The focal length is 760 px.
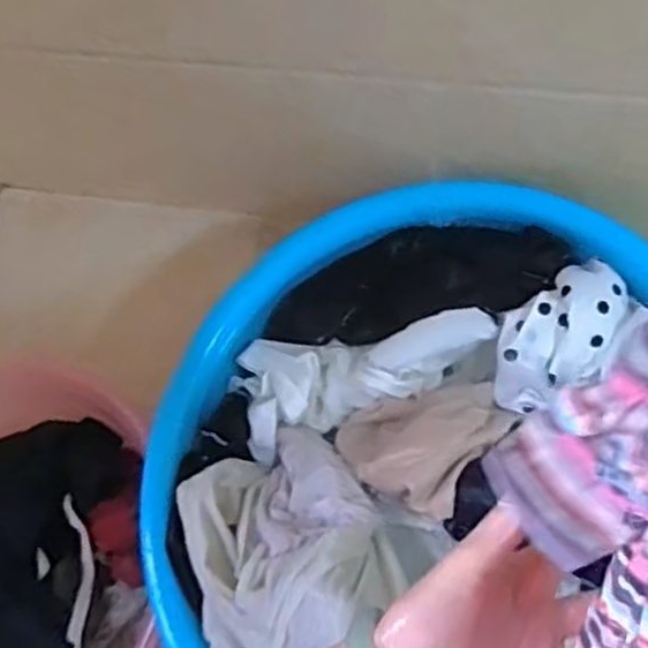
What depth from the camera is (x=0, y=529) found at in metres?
0.75

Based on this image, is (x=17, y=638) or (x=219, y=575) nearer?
(x=219, y=575)

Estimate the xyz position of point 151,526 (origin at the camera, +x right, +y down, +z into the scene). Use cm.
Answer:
(-13.2, 15.6, 65.0)

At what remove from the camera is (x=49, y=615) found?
0.74 metres

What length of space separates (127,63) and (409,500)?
444 mm

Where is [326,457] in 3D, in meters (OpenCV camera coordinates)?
(0.005, 0.108, 0.655)

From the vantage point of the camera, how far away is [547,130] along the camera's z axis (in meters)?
0.62

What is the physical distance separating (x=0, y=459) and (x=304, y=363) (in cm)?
31.2

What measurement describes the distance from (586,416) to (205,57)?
0.50 m

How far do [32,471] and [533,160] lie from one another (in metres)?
0.54

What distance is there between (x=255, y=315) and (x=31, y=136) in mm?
380

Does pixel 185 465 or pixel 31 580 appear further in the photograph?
pixel 31 580

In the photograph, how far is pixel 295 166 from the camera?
77.2cm

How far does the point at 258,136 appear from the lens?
74.4cm

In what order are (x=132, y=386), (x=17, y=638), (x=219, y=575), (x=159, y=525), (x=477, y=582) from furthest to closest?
(x=132, y=386)
(x=17, y=638)
(x=159, y=525)
(x=219, y=575)
(x=477, y=582)

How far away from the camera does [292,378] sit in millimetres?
679

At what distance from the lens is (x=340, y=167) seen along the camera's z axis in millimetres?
746

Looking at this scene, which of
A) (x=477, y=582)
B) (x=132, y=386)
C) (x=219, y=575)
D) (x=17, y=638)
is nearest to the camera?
(x=477, y=582)

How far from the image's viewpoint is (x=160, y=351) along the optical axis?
87.9 centimetres

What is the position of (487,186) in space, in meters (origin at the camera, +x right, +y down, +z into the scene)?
(0.149, -0.126, 0.678)

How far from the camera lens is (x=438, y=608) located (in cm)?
35.2

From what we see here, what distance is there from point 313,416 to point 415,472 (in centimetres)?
11.8
